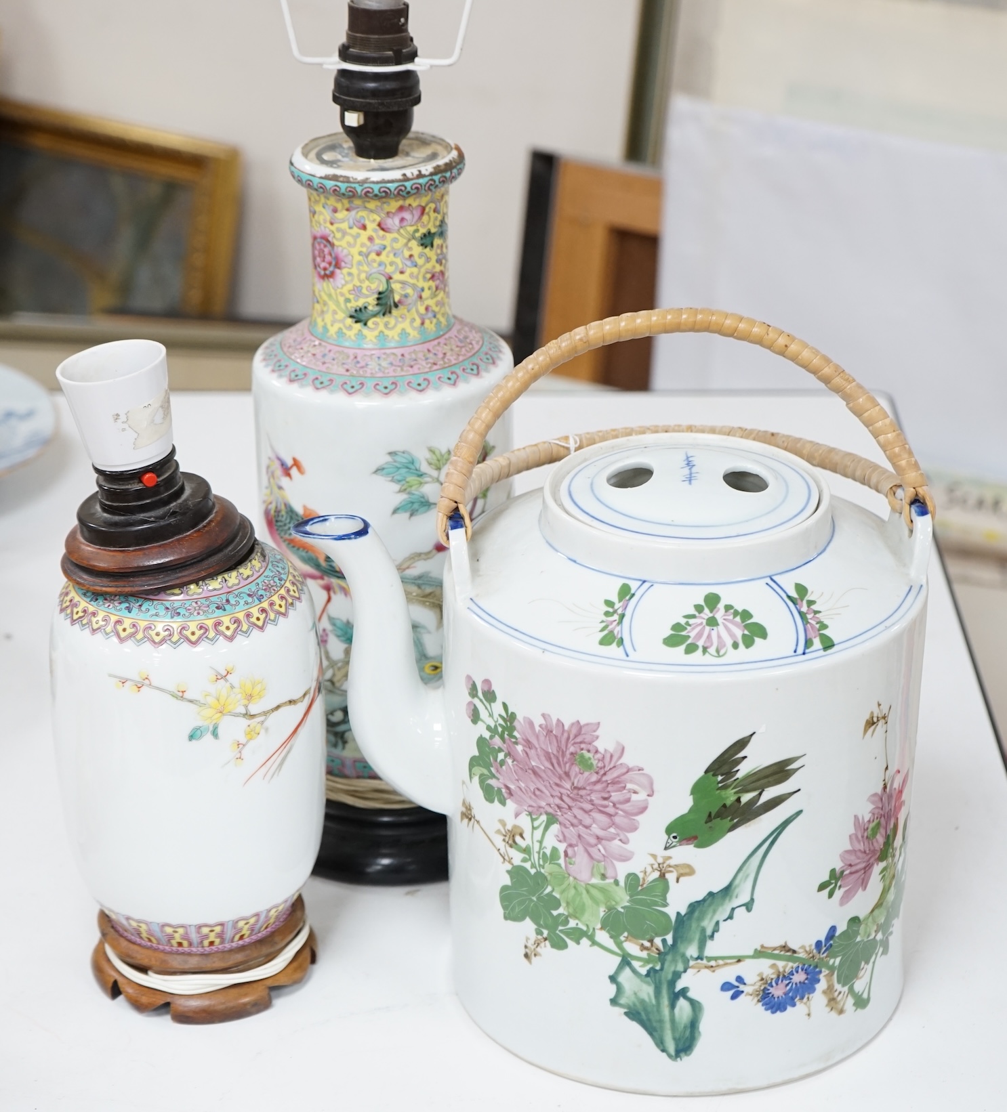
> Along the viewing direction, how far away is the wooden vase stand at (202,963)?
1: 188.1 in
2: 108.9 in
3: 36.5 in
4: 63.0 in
3
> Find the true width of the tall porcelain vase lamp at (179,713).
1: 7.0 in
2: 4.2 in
2
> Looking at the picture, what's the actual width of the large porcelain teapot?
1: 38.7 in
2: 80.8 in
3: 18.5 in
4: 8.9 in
4
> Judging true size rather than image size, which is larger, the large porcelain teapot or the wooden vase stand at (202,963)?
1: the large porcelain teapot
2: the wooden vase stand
1
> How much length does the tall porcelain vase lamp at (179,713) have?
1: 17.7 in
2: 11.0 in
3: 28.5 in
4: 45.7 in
2
